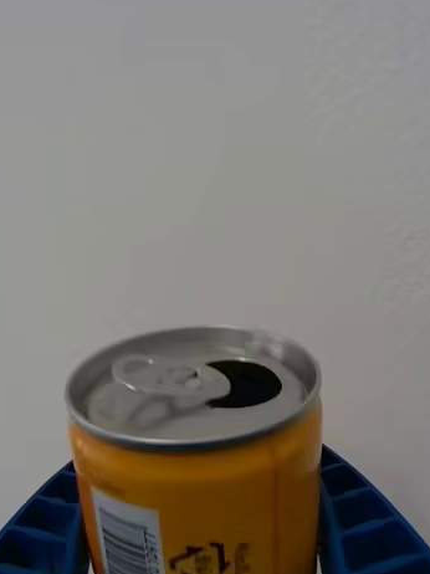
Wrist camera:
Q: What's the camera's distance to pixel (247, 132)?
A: 18.4 centimeters.
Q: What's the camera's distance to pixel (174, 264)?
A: 20.5 centimeters.
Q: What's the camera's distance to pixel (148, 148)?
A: 20.2 centimeters.
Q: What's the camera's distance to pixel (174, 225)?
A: 20.2 centimeters.
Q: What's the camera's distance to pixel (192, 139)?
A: 19.3 centimeters.
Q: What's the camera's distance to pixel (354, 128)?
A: 16.9 centimeters.
